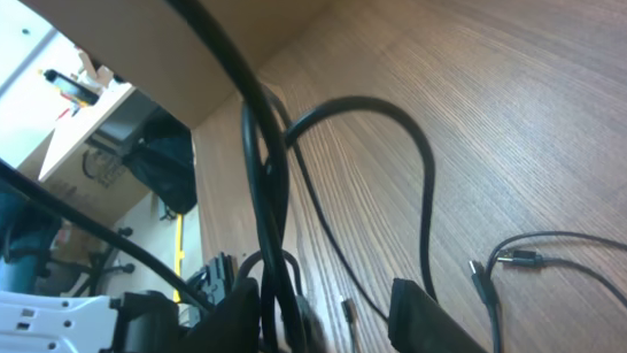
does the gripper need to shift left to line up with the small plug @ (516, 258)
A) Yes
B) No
B
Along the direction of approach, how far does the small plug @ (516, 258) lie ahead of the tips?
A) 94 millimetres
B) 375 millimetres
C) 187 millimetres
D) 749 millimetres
C
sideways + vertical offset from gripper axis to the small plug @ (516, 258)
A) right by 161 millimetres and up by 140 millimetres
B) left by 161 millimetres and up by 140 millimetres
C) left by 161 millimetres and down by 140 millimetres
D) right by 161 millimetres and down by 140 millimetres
D
